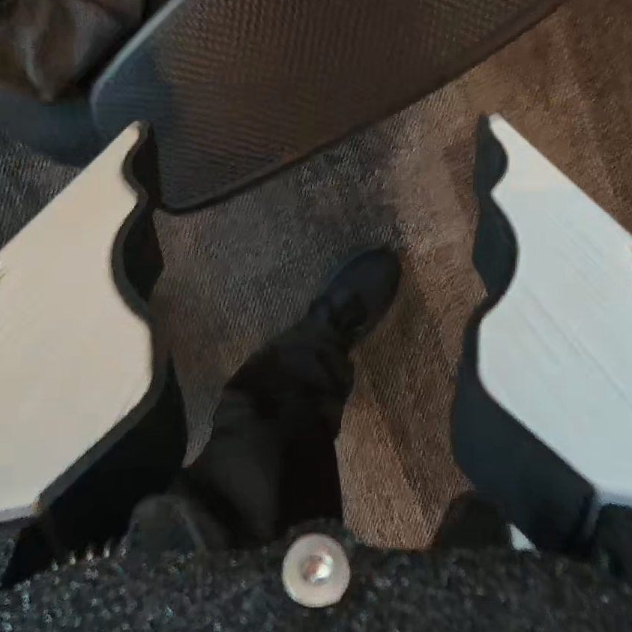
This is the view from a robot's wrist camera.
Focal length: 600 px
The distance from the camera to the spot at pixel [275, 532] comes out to 19.2 inches.
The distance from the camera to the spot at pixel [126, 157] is 4.5 inches.
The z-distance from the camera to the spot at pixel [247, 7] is 8.3 inches.
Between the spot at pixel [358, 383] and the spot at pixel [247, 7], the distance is 34.6 inches.
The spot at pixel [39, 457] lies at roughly 2.7 inches from the camera.
